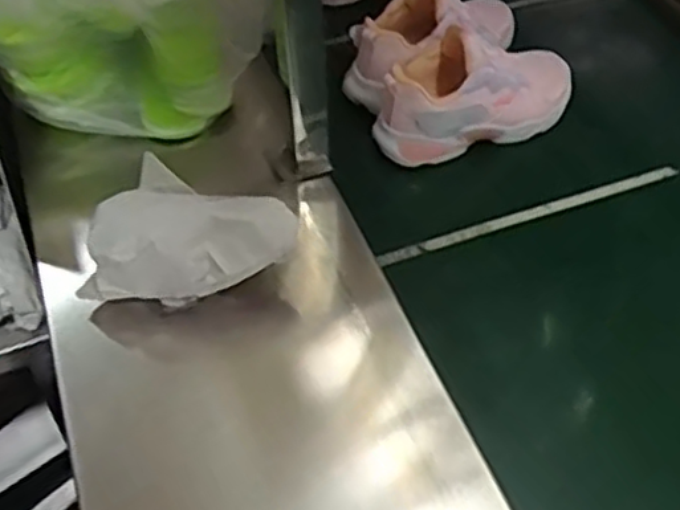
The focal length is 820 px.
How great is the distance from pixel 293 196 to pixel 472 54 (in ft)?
0.668

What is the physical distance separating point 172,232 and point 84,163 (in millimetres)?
253

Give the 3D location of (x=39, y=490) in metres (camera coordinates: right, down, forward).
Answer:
(-0.320, 0.251, 0.971)

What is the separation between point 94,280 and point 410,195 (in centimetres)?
30.4

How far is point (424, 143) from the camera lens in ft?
2.478

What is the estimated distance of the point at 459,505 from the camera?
522 millimetres

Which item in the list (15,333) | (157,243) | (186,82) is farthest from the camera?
(186,82)

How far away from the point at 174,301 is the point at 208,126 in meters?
0.211

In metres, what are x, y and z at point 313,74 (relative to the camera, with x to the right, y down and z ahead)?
(-0.023, -0.158, 0.717)

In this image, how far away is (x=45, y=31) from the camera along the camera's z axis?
710mm

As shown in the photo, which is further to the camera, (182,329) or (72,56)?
(72,56)

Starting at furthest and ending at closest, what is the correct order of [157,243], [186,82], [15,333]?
[186,82], [15,333], [157,243]

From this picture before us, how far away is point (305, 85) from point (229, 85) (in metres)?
0.085

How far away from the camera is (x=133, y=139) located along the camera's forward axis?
0.773 m

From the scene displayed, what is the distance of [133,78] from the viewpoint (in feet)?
2.542

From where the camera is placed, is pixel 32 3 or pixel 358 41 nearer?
pixel 32 3

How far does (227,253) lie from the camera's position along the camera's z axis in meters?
0.607

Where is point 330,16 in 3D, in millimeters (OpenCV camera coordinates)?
(-12, -282, 959)

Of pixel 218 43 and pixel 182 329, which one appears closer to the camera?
pixel 182 329

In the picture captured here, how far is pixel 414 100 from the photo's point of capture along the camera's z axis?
72.7cm

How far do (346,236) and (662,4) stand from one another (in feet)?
1.834

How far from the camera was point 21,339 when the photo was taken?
0.682 m

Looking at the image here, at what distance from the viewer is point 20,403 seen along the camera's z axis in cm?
100.7
